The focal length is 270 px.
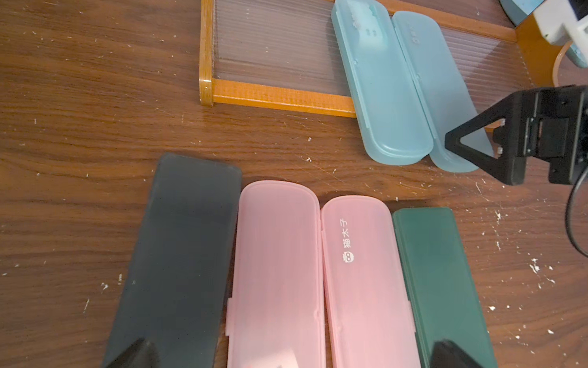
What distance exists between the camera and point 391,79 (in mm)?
304

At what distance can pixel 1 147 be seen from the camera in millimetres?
224

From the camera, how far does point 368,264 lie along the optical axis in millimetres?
239

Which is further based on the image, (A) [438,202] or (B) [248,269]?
(A) [438,202]

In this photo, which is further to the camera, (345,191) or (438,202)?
(438,202)

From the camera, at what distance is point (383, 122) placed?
277 millimetres

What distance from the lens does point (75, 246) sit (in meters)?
0.210

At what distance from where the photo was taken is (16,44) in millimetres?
257

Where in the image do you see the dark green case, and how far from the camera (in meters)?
(436, 274), 0.246 meters

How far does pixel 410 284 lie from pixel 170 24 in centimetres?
35.9

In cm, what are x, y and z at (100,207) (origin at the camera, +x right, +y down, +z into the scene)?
(-16.0, 1.9, 22.4)

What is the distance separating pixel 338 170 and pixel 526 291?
25.8cm

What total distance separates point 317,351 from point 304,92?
23.1 cm

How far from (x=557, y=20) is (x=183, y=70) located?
0.337m

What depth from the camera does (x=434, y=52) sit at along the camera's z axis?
0.345 meters

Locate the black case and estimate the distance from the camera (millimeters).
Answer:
(186,250), 201 millimeters

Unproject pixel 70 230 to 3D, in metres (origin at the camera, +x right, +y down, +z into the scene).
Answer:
(-0.176, 0.034, 0.214)

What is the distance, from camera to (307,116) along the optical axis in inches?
12.10

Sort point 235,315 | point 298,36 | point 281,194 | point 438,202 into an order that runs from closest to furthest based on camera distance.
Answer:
point 235,315
point 281,194
point 438,202
point 298,36
